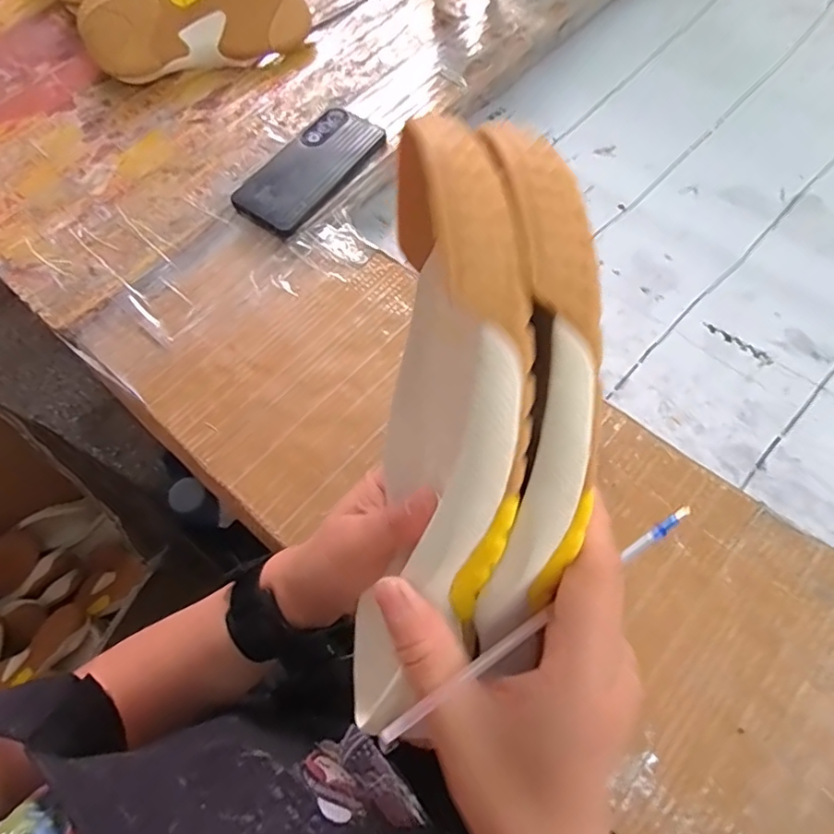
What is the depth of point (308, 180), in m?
0.56
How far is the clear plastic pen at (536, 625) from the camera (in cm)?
18.0
